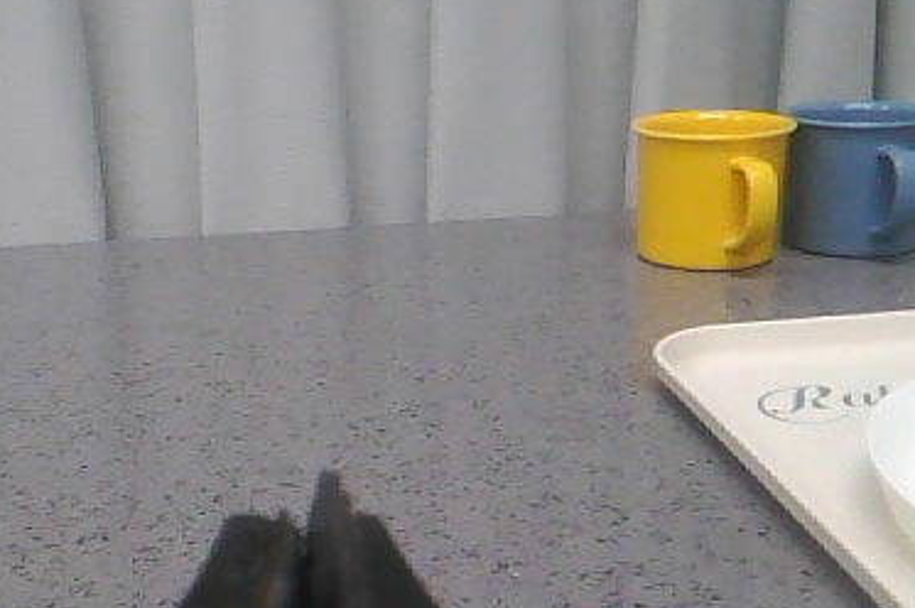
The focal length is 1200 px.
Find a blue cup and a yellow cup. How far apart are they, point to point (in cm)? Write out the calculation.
Blue cup: pixel (859, 160), depth ≈ 58.3 cm
Yellow cup: pixel (712, 165), depth ≈ 57.0 cm
Gap across the image ≈ 7.5 cm
Depth gap = 58.3 - 57.0 = 1.3 cm
Distance = √(gap across the image² + depth gap²) = √(7.5² + 1.3²) = 7.6 cm
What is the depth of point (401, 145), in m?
0.717
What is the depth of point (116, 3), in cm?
68.1
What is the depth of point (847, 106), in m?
0.639
